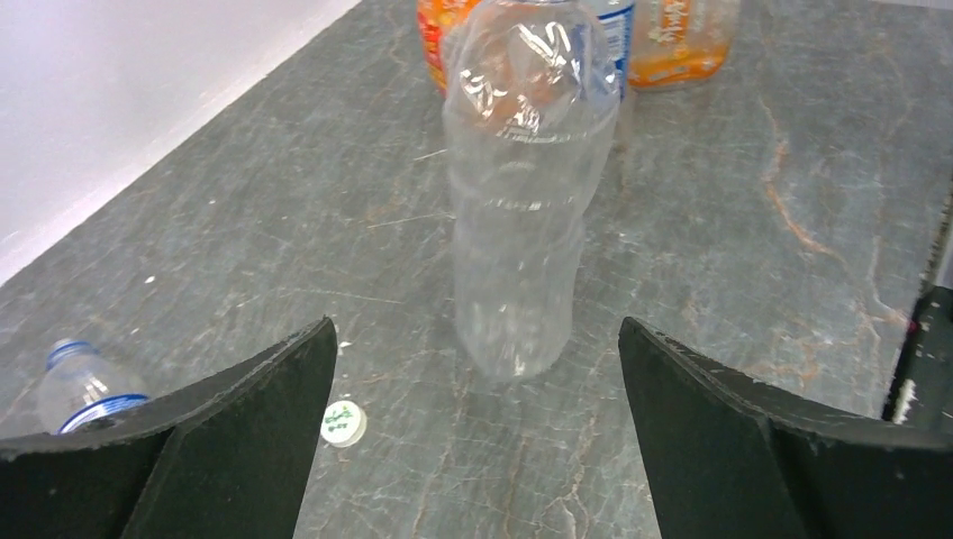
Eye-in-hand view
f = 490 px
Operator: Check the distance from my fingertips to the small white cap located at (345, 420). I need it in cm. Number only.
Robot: 21.9
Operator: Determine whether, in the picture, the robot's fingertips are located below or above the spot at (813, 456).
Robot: above
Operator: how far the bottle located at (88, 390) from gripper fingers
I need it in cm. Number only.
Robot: 33.9
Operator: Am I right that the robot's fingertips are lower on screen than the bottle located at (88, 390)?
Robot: no
